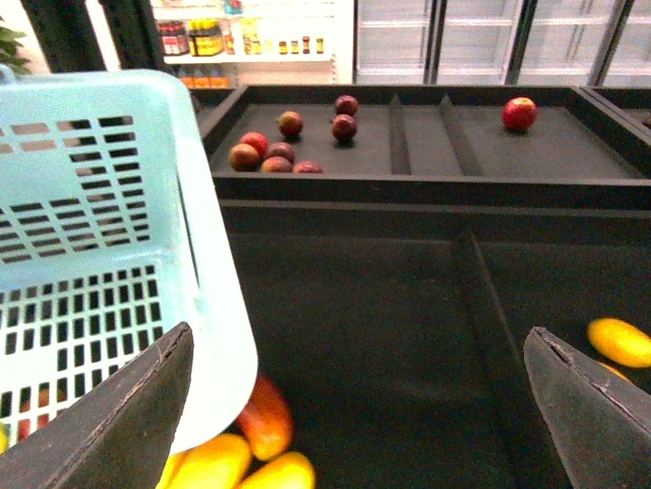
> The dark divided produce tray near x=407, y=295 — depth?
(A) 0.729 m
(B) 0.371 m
A
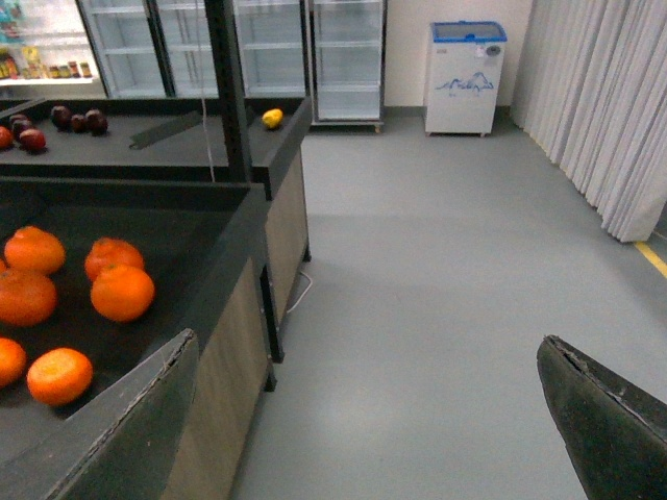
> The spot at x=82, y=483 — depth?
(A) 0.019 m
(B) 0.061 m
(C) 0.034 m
B
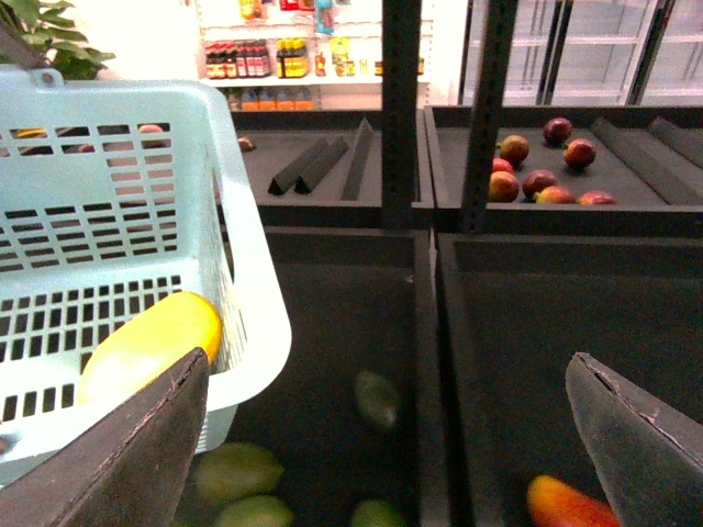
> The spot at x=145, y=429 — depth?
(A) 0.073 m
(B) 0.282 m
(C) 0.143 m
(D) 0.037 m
A
